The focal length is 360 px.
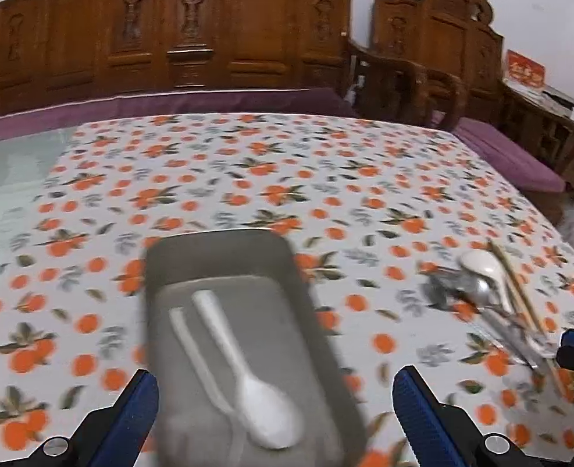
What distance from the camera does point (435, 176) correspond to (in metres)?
0.585

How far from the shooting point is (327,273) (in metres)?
0.353

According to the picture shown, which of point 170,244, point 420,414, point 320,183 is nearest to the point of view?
point 420,414

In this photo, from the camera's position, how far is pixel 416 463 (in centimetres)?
20.6

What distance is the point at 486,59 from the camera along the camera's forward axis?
137.2 centimetres

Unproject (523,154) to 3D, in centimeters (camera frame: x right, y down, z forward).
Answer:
(91.3, -33.4, 114.8)

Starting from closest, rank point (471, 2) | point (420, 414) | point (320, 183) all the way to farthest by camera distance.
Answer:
point (420, 414), point (320, 183), point (471, 2)

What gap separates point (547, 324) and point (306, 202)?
1.114 feet

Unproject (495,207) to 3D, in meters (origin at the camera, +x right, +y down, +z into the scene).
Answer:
(0.358, -0.055, 0.541)

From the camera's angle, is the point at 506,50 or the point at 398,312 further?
the point at 506,50

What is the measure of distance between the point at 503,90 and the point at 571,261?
1.327 meters

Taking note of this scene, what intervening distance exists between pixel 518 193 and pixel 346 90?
827mm

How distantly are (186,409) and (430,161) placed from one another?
599mm

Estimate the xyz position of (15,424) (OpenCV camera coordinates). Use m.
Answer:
(-0.204, 0.135, 0.180)

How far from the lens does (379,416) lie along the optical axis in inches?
9.31

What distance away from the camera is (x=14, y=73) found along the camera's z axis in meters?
0.988

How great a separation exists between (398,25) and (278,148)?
1122 millimetres

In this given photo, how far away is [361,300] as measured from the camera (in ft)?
1.082

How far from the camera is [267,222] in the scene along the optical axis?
0.407 metres

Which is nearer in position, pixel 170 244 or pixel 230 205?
pixel 170 244

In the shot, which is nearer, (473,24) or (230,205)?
(230,205)

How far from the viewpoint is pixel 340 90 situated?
1.313 meters

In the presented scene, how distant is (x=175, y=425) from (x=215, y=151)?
421 millimetres
